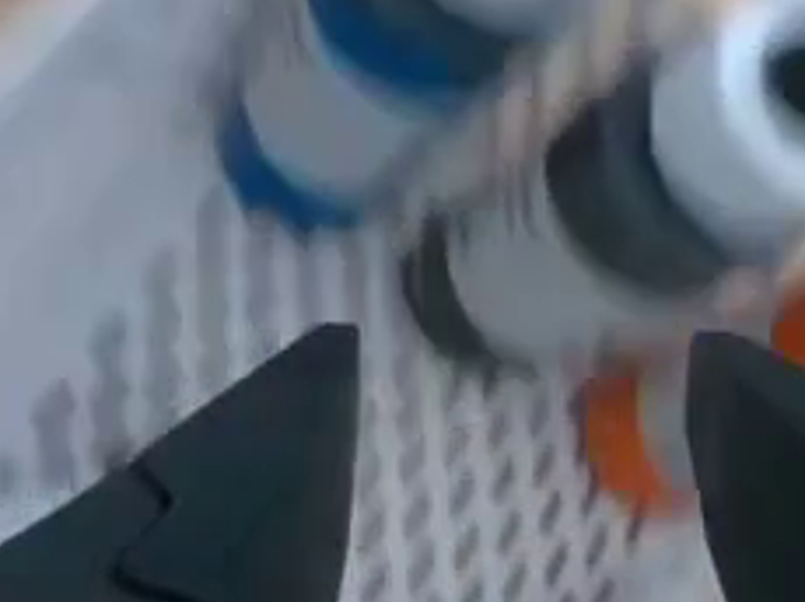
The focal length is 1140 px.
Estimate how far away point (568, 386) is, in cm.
22.2
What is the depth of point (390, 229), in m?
0.218
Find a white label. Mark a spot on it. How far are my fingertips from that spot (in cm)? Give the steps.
Where the fingertips would meet: pixel (549, 369), depth: about 10.9 cm
White label: pixel (544, 302), depth: about 17.5 cm
Ahead = object depth - fingertip depth = 17.5 - 10.9 = 6.6 cm
Right of the fingertips: about 0.6 cm
Down from the fingertips: about 0.1 cm
Total distance = sqrt(ahead^2 + right^2 + down^2) = sqrt(6.6^2 + 0.6^2 + 0.1^2) = 6.6 cm
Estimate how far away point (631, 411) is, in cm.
20.0
